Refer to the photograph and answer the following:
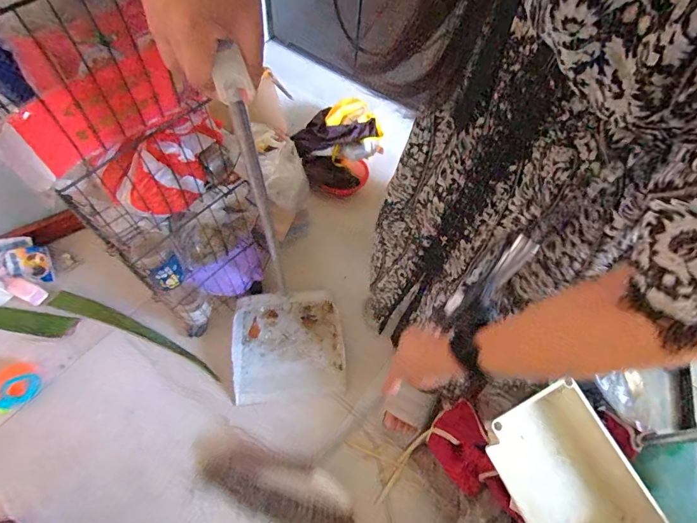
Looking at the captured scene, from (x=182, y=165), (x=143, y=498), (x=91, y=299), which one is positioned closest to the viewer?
(x=182, y=165)

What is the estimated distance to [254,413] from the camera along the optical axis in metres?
0.942

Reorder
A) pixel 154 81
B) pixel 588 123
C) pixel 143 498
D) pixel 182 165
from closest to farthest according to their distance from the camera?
pixel 588 123, pixel 154 81, pixel 182 165, pixel 143 498

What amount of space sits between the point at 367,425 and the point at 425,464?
153mm

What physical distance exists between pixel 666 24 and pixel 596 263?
293 mm

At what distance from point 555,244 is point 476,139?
0.146m

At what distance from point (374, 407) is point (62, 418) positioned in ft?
2.449

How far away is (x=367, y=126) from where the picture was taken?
1216 millimetres

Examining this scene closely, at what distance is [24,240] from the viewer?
3.575 ft

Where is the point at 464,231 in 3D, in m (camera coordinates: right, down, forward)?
(0.149, -0.038, 0.501)

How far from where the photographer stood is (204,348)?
1021 mm

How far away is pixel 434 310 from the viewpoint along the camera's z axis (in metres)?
0.640

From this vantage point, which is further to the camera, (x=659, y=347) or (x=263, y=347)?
(x=263, y=347)

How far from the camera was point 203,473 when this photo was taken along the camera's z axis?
2.852 feet

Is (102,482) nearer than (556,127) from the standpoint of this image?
No

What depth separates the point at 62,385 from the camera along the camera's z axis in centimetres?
97.0

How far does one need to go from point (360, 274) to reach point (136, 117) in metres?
0.814

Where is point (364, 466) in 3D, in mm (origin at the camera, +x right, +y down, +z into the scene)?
(37, 464, 886)

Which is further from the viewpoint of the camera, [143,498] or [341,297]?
[341,297]

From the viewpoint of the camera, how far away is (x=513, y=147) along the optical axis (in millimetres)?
382

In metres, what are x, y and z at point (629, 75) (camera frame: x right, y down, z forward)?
(0.134, -0.089, 0.185)

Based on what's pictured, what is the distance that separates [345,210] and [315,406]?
0.615 m

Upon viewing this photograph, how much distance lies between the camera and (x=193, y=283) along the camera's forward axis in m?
0.844
